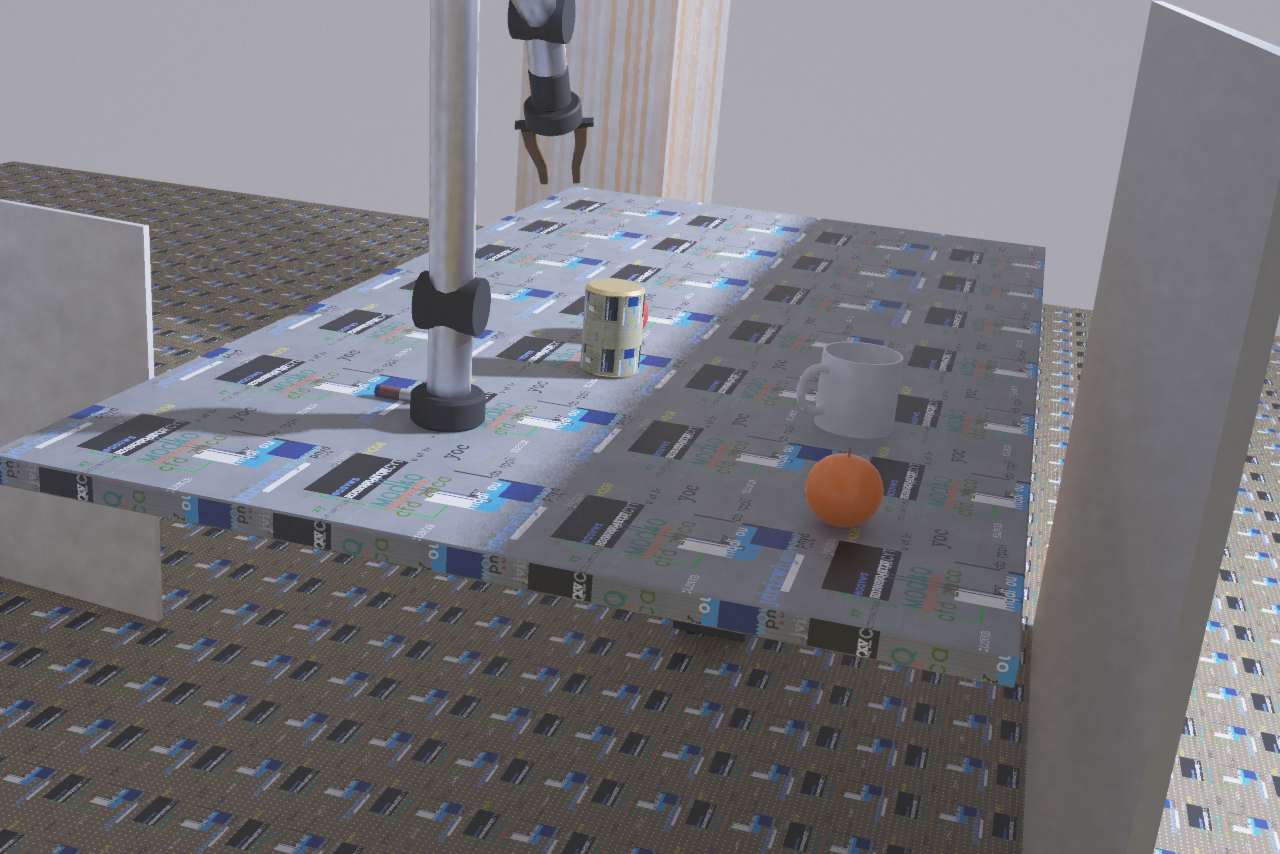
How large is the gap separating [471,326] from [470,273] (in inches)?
2.19

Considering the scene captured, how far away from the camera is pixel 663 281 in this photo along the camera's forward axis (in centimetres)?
225.8

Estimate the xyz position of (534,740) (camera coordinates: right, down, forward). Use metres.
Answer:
(-0.183, 0.542, 2.462)

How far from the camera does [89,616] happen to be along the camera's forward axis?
275.3 centimetres

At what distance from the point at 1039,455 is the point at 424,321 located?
2.938 m

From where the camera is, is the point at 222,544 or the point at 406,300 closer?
the point at 406,300

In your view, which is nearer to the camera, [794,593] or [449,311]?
[794,593]

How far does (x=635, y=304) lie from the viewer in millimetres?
1726

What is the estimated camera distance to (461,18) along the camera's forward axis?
1.378 m

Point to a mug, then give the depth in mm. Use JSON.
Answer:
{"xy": [854, 389], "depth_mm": 1597}

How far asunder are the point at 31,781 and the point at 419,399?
117.2 centimetres

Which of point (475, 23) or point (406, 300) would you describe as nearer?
point (475, 23)

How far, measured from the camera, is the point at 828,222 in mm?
2846

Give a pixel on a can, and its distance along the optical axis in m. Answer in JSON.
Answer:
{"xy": [612, 328], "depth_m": 1.726}

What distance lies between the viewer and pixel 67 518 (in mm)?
2760

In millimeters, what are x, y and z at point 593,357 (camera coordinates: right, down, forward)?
(-57, -85, 1745)

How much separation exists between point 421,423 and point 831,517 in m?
0.463

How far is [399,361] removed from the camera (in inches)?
68.92

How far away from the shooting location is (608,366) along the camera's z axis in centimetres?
174.2
